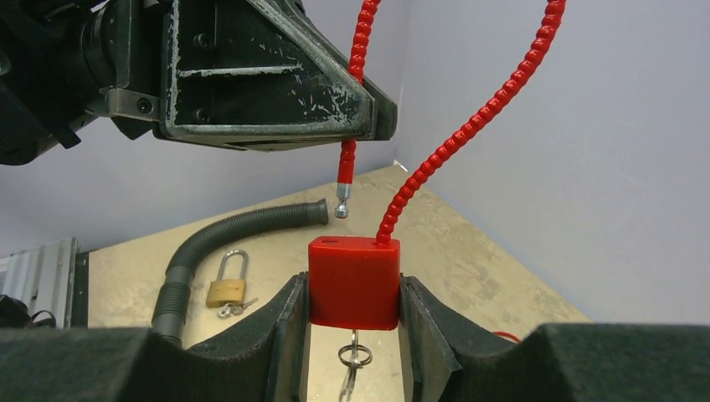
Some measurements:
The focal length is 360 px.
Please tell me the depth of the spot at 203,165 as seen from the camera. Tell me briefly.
Roughly 29.2 inches from the viewpoint.
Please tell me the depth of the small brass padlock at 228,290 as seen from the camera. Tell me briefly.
Roughly 23.6 inches from the viewpoint.
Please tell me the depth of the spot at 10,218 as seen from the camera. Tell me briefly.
Roughly 24.6 inches from the viewpoint.
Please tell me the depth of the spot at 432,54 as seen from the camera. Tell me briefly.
Roughly 30.0 inches from the viewpoint.
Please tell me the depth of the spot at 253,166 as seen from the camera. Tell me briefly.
Roughly 31.4 inches from the viewpoint.
